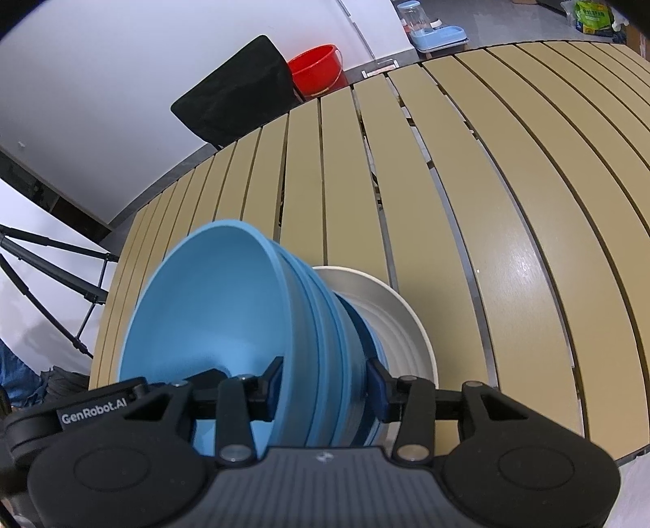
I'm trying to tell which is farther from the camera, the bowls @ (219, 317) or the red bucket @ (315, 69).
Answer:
The red bucket.
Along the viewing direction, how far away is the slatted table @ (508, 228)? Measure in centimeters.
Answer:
18.5cm.
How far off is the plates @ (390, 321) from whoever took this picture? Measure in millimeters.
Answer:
193mm.
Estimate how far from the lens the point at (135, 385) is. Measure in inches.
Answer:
5.2in.
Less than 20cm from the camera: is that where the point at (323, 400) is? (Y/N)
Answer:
Y.
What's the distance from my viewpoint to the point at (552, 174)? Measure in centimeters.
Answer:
18.0cm.
